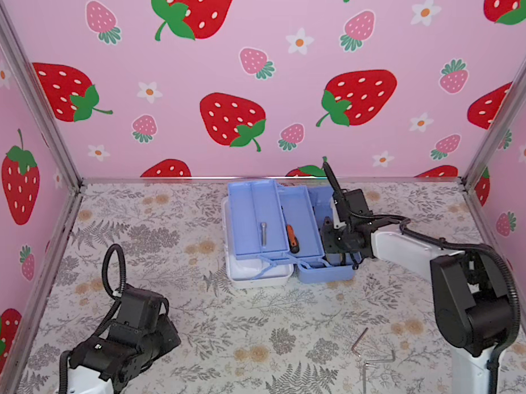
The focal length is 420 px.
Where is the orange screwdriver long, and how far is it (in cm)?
(292, 236), 100.0 cm
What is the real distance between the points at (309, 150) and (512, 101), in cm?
52.0
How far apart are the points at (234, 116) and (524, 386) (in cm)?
90.9
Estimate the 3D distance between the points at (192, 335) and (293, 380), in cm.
24.2
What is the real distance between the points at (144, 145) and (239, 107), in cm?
30.3
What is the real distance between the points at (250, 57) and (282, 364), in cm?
70.9
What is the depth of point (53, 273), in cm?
106.4
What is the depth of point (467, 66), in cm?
100.2
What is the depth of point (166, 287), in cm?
101.4
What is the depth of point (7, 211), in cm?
94.2
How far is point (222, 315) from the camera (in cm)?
96.9
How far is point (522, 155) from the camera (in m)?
1.043
